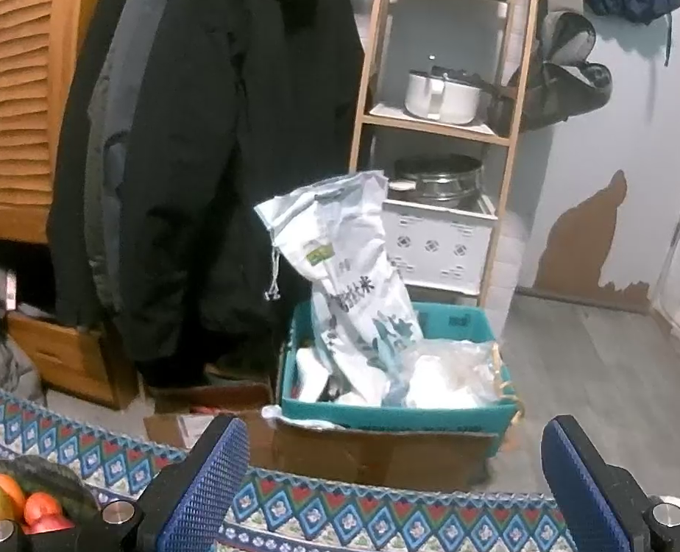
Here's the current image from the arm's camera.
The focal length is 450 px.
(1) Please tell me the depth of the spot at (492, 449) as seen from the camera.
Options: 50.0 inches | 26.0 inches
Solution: 26.0 inches
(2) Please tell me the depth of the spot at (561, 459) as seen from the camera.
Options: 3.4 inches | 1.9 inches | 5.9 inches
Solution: 3.4 inches
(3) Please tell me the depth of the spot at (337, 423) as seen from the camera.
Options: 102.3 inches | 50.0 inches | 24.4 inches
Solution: 24.4 inches
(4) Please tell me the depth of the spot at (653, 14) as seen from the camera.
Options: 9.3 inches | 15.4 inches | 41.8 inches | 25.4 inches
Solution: 41.8 inches
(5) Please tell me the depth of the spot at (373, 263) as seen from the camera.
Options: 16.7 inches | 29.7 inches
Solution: 29.7 inches
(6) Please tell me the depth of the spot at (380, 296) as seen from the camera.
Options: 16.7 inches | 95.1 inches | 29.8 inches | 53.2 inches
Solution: 29.8 inches
